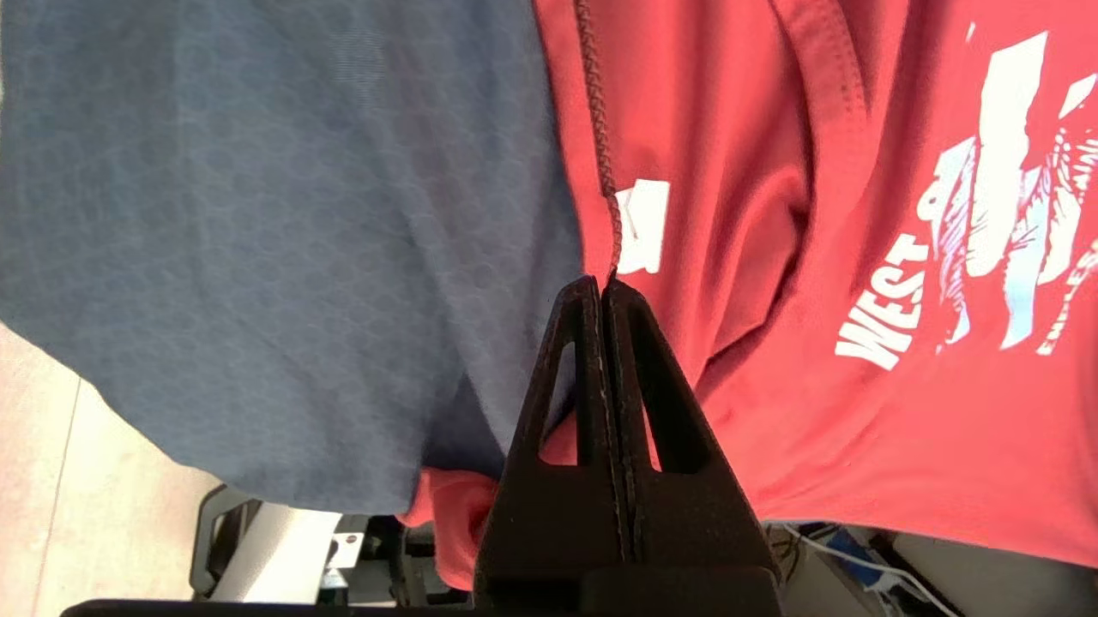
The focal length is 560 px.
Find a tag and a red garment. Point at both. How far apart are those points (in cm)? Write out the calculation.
Tag: at (642, 200), depth ≈ 15.1 cm
Red garment: at (863, 131), depth ≈ 14.9 cm
Difference in the image plane ≈ 6.3 cm
Depth difference = 15.1 - 14.9 = 0.2 cm
Distance = √(difference in the image plane² + depth difference²) = √(6.3² + 0.2²) = 6.3 cm
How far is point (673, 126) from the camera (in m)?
0.145
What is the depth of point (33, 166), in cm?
14.3
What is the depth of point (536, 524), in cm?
7.6
